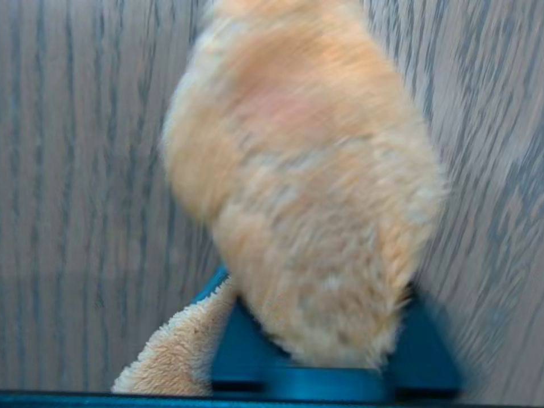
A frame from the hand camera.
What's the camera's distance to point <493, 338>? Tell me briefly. Point <493, 338> sits 13 cm from the camera.
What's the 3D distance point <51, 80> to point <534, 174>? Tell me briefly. From point <51, 80> to point <534, 174> it is 16 cm.
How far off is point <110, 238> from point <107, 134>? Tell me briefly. As the crow flies, point <107, 134> to point <110, 238> is 3 cm.
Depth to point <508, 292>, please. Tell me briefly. From the lens, point <508, 292> is about 13 cm away.
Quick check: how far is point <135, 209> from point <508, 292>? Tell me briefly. Point <135, 209> and point <508, 292> sit about 14 cm from each other.
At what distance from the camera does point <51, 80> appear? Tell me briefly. The estimated depth of point <51, 80> from the camera is 12 cm.
